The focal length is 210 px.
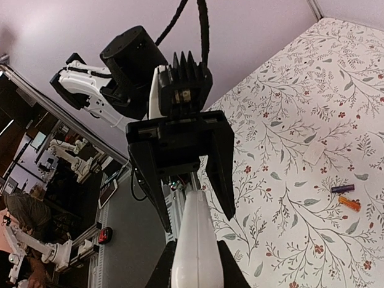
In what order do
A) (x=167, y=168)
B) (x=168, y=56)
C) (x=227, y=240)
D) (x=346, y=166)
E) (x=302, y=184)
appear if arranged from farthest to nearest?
(x=168, y=56) > (x=227, y=240) > (x=302, y=184) > (x=346, y=166) > (x=167, y=168)

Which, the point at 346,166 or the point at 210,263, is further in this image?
the point at 346,166

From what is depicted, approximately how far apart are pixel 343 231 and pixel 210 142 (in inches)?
10.51

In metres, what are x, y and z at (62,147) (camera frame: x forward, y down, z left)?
(1.222, 0.024, 0.864)

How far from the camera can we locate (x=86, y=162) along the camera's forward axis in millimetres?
1370

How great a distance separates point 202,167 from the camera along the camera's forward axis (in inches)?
23.04

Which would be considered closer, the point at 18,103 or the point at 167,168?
the point at 167,168

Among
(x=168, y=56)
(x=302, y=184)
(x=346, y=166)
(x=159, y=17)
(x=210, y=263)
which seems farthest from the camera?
(x=168, y=56)

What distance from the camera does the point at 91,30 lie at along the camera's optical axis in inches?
22.51

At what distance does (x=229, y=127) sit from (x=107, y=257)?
0.695 meters

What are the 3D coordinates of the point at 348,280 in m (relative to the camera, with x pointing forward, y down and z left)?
(0.203, 0.202, -0.229)

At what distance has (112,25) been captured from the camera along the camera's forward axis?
579 mm

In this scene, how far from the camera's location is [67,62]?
1.272 ft

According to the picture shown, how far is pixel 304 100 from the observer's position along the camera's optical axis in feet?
1.528

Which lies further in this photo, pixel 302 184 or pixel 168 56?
pixel 168 56

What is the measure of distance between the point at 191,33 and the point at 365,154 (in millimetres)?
616

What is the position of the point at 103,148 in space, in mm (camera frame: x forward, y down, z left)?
(821, 20, 369)

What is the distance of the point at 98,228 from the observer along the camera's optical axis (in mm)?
770

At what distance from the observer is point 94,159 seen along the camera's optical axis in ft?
4.501

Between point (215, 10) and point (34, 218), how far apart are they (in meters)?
2.912

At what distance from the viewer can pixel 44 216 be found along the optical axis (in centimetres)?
220.4

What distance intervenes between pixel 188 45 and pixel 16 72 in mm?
669

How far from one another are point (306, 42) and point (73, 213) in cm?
386.1
